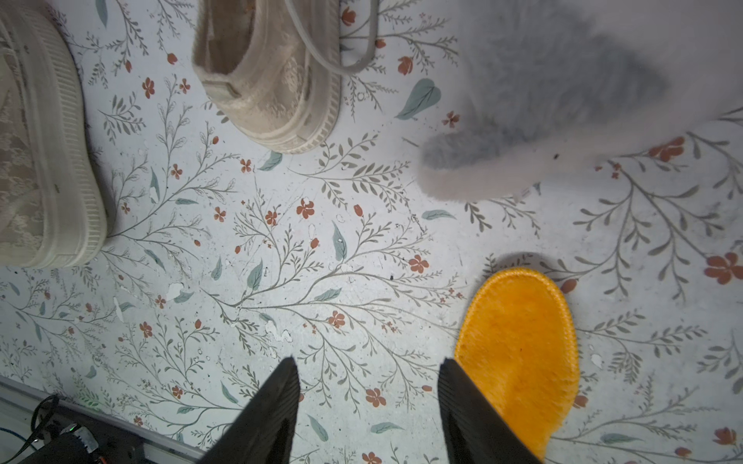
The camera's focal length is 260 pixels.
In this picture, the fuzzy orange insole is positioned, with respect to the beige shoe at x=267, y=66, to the right.
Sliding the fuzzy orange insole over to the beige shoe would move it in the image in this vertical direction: up.
